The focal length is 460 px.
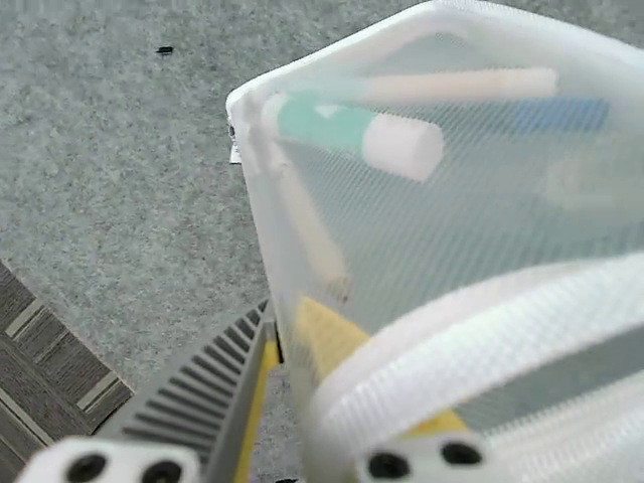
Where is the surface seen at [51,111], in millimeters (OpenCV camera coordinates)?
(-133, -64, 237)

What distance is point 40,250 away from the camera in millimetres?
254

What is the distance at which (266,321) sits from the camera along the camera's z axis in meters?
0.104

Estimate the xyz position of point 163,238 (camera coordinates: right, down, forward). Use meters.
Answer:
(-0.080, 0.002, 0.250)

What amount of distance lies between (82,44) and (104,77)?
0.72 inches

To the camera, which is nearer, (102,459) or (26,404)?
(102,459)

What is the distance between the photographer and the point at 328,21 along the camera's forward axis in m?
0.223

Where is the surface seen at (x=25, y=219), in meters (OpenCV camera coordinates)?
(-0.155, -0.009, 0.251)

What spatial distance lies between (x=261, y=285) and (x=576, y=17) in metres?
0.207

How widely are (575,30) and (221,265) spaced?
0.213 meters

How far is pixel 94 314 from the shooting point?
0.261m

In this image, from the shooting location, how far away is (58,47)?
229 mm

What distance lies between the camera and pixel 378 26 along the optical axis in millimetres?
218

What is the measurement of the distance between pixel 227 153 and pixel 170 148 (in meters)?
0.030

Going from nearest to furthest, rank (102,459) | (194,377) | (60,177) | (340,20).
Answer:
(102,459)
(194,377)
(340,20)
(60,177)

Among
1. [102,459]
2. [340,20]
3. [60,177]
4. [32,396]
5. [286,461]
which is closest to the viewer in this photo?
[102,459]

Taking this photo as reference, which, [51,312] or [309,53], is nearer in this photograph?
[309,53]

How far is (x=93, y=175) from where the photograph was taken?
0.244 metres

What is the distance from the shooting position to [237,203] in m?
0.244

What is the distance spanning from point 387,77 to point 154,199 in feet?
0.445

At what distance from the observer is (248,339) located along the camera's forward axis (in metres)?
0.097

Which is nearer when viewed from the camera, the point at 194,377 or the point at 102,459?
the point at 102,459

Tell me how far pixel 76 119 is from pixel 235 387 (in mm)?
207
